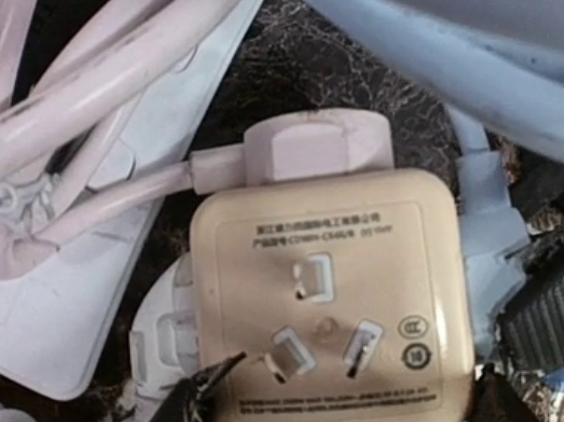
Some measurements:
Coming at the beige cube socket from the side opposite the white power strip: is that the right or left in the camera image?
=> right
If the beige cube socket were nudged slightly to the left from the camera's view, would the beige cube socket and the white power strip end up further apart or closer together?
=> closer together
